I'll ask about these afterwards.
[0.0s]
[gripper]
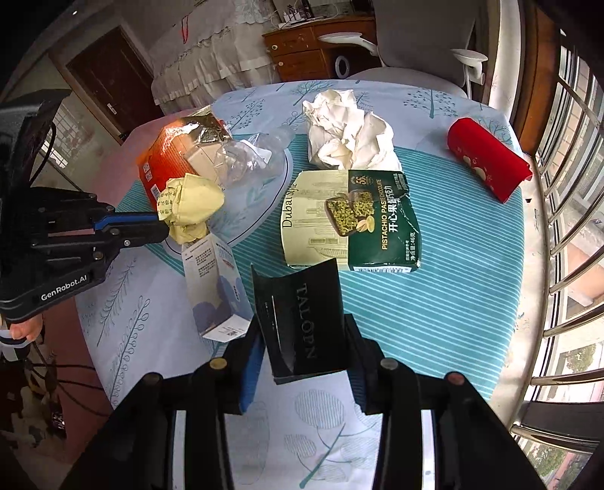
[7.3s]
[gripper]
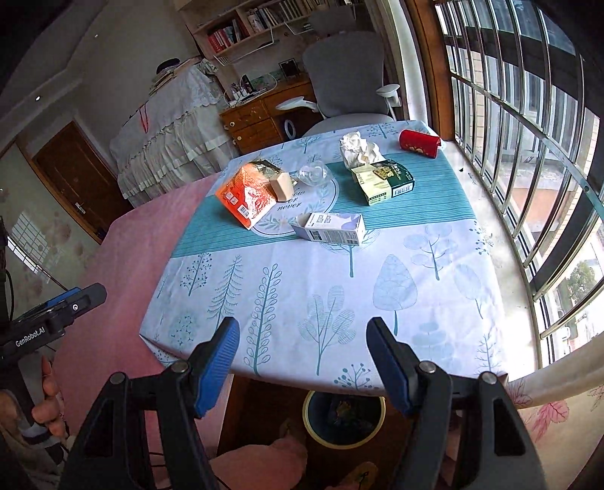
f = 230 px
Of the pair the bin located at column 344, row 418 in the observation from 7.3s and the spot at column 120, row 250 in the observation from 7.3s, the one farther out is the spot at column 120, row 250 in the observation from 7.3s.
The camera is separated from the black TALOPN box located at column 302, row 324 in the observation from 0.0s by 0.12 m.
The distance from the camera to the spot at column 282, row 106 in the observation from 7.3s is 0.99 m.
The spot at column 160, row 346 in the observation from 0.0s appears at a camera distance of 0.19 m.
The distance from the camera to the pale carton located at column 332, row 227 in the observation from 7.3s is 0.33 m.
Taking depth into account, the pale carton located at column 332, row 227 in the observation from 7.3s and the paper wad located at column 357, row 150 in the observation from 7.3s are 0.19 m apart.
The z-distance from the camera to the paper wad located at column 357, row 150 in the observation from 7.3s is 0.40 m.
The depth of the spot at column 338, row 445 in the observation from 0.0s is 0.12 m.
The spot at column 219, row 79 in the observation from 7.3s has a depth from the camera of 1.27 m.
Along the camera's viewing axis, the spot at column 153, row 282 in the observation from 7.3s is 0.74 m out.
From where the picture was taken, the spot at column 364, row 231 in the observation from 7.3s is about 0.34 m away.
